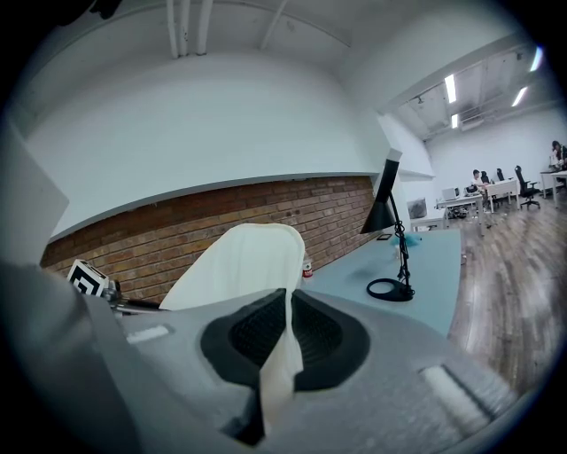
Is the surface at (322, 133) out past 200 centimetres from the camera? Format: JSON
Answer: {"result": false}
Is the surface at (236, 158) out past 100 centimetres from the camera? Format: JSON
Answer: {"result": false}
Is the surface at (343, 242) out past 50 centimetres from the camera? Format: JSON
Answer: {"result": true}
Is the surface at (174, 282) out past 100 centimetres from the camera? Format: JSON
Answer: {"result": false}
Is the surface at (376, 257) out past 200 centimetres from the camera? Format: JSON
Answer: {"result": false}
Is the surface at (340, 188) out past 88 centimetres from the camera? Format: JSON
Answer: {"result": true}
